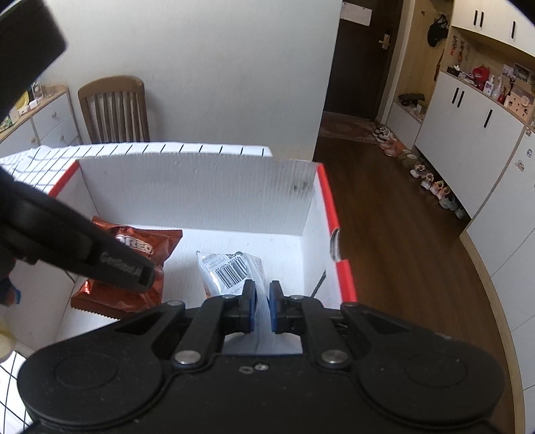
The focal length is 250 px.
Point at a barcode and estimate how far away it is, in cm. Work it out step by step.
Location: (233, 271)
Edge pixels: (221, 280), (245, 264)
Apparent span = sqrt((245 - 221)**2 + (280 - 264)**2) = 29 px
Physical span ~ 2.1 cm
Distance = focal length * physical span / apparent span = 250 * 2.1 / 29 = 18.1 cm
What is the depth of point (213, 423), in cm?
3.6
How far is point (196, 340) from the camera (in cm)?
6.4
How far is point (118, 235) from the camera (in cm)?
17.6
